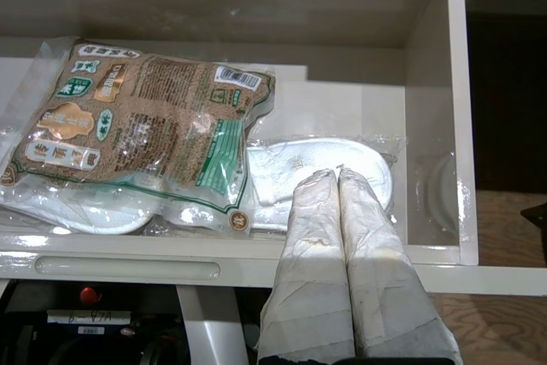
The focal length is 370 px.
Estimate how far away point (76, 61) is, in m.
0.433
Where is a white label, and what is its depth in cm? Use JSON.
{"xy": [241, 78], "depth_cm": 43.2}
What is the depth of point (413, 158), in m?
0.430
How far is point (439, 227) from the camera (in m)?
0.346
